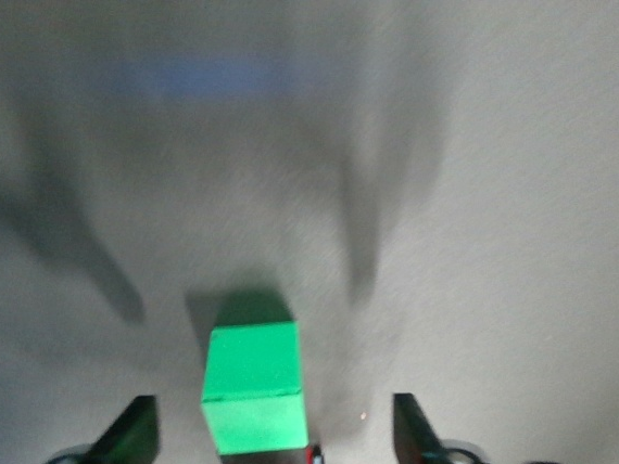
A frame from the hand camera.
How far am I from the green cube, measured at the fingertips (mm)? Reply in plain English. The green cube is 33 millimeters away.
